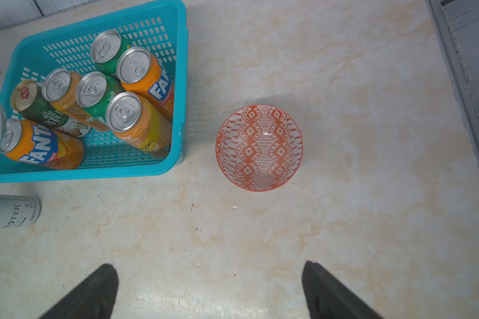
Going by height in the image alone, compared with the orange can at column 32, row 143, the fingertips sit lower.
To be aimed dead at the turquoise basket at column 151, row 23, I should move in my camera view up.
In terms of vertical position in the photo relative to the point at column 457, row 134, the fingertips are further down.
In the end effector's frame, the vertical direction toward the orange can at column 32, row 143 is down.
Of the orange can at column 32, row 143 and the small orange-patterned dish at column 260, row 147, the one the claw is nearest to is the small orange-patterned dish.
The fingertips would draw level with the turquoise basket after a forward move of 325 mm.
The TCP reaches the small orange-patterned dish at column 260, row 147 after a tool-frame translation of 75 mm to the right, 40 mm down and 217 mm forward.
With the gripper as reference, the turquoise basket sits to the left.
